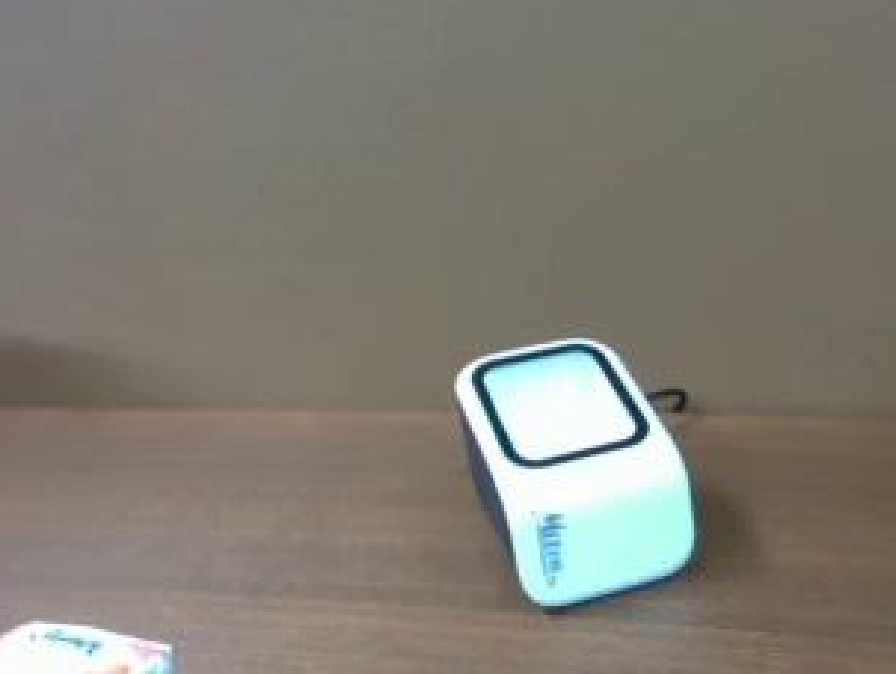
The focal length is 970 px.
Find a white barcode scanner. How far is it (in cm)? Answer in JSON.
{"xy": [580, 476], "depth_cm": 44.2}
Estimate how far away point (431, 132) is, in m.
0.596
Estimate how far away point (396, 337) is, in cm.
66.9
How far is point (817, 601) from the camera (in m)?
0.439
